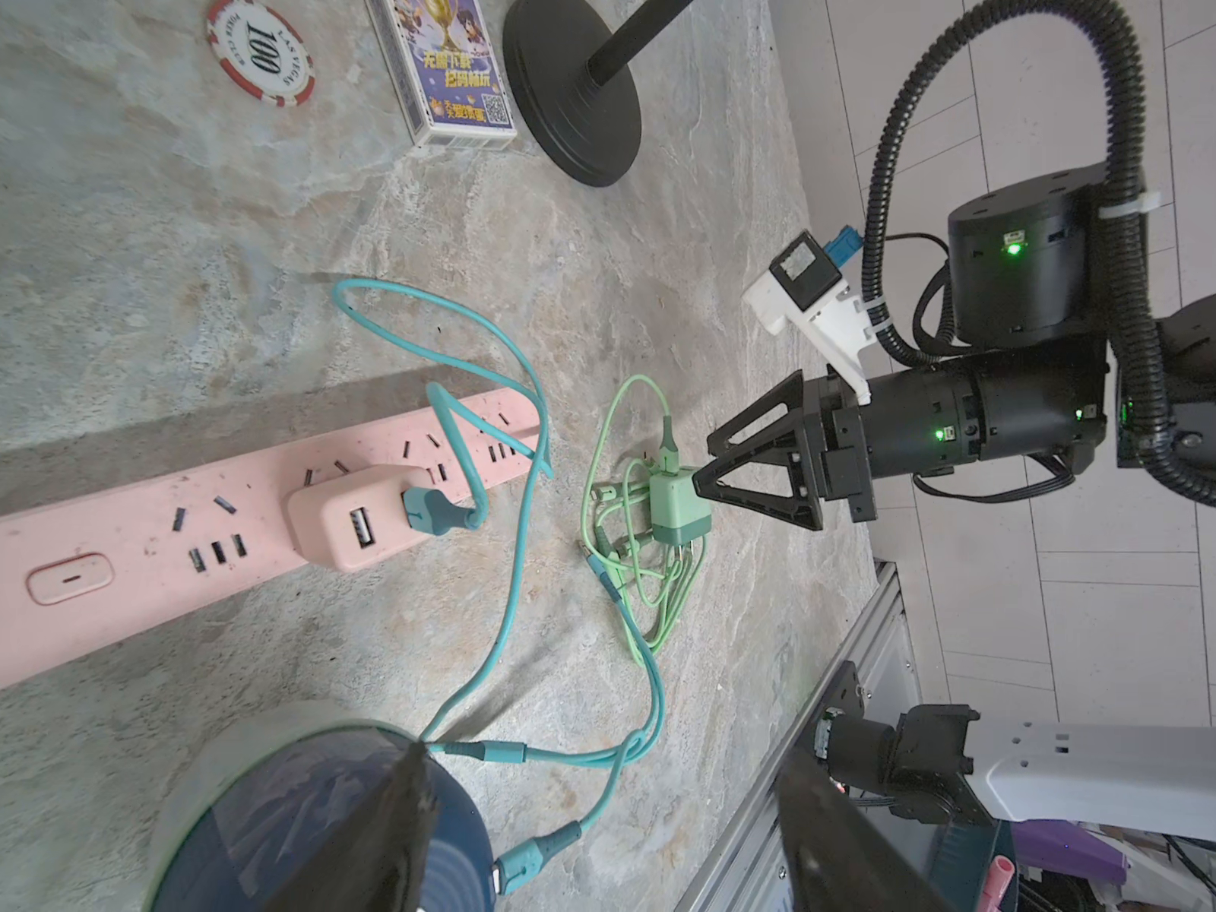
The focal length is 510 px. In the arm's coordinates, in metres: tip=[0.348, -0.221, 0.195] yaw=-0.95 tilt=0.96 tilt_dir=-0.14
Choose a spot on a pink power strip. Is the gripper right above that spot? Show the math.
Pink power strip: at (99, 565)
Spot straight below the gripper: (319, 655)
Error right in the image ≈ -0.073 m
Error up in the image ≈ 0.036 m
Image right, in the arm's axes = (cos(yaw), sin(yaw)) = (cos(-0.95), sin(-0.95)) = (0.582, -0.813)
Image up, in the arm's axes = (-sin(yaw), cos(yaw)) = (0.813, 0.582)
Move = error right · image right + error up · image up = -0.073 · (0.582, -0.813) + 0.036 · (0.813, 0.582) = (-0.013, 0.080) m
New position = tip + move = (0.348, -0.221) + (-0.013, 0.080) = (0.335, -0.141) m
Distance to move = √((-0.013)² + 0.080²) = 0.081 m
Lined up (within 0.02 m)? 0.081 ≥ 0.02, so no
